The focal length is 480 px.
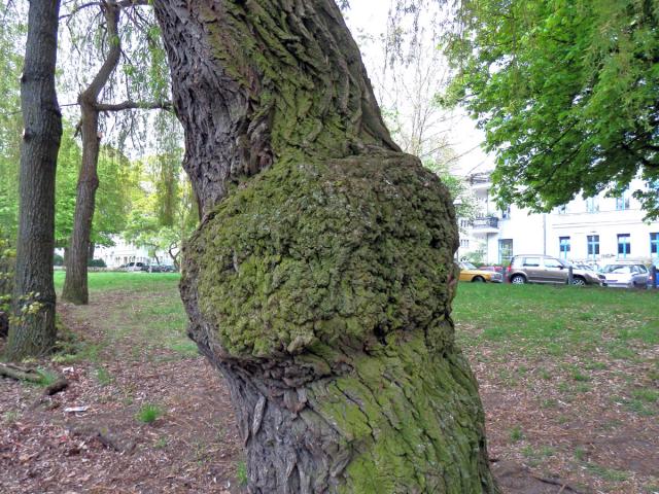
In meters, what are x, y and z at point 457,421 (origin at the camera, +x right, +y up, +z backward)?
(0.46, -0.63, -1.74)

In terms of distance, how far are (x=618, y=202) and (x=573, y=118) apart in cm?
2555

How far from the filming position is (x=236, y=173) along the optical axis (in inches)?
83.1

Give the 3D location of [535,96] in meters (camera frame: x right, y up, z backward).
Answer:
(4.70, 3.43, -10.95)

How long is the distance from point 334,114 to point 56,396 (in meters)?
4.21

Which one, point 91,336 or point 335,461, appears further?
point 91,336

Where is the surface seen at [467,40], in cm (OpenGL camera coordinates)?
(108, 160, -374)

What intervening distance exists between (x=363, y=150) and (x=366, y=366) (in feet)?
2.96

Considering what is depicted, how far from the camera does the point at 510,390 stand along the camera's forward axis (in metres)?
4.98

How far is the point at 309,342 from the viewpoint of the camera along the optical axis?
160 cm

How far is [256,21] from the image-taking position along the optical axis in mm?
2131

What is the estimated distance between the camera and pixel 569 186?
14.0m

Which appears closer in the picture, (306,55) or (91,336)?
(306,55)

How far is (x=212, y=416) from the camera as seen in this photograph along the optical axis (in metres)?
4.15

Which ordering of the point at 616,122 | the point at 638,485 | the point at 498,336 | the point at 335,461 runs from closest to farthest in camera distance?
the point at 335,461, the point at 638,485, the point at 498,336, the point at 616,122

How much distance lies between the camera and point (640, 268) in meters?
23.3

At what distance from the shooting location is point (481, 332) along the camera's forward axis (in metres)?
7.48

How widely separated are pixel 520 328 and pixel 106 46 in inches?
378

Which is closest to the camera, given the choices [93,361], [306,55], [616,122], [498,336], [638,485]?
[306,55]

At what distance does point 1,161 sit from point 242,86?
35.9 feet

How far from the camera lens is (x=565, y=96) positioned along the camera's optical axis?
11.5m

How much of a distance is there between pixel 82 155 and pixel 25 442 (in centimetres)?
872

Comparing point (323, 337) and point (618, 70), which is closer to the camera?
point (323, 337)
